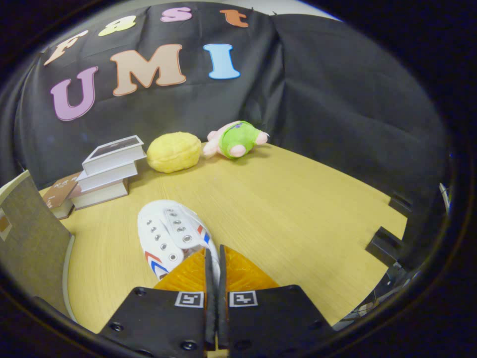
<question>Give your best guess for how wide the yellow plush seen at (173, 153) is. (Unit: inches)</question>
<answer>5.8 in</answer>
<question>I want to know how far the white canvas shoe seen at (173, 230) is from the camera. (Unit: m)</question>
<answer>0.173 m</answer>
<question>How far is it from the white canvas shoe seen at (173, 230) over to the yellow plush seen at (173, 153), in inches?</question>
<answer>10.8 in</answer>
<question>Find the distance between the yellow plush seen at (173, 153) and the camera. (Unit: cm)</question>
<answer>39.3 cm</answer>
